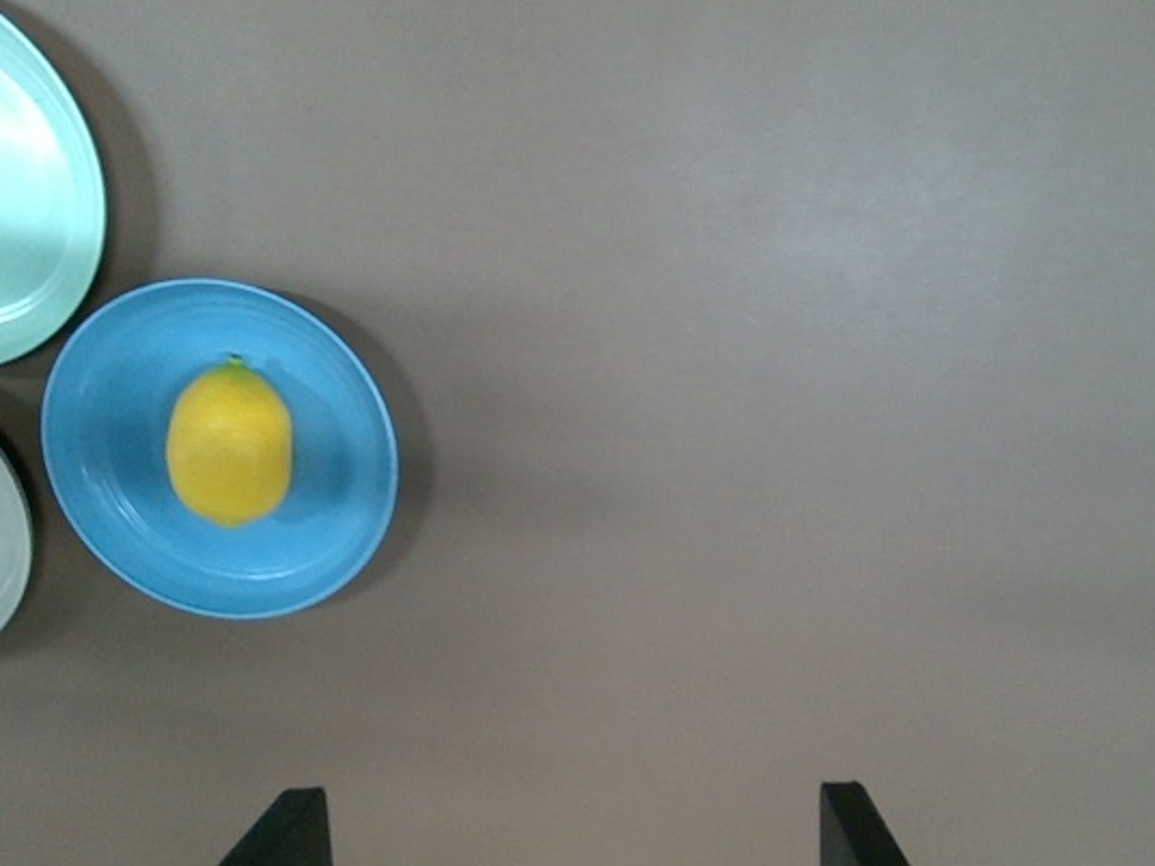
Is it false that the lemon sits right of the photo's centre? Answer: yes
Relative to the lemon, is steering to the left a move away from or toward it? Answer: toward
